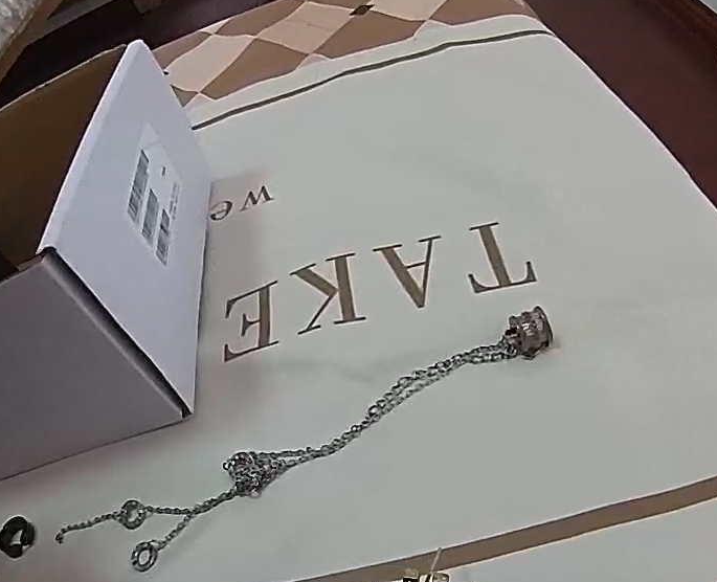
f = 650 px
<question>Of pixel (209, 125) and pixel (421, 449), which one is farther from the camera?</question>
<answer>Pixel (209, 125)</answer>
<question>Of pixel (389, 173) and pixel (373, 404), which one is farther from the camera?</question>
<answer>Pixel (389, 173)</answer>
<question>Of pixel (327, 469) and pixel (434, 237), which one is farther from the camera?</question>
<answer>Pixel (434, 237)</answer>
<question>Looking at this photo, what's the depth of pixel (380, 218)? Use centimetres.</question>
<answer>21.7 centimetres</answer>
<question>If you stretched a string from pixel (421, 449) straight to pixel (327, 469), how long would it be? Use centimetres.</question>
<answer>2.5 centimetres</answer>
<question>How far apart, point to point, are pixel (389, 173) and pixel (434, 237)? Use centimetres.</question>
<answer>4.0 centimetres</answer>
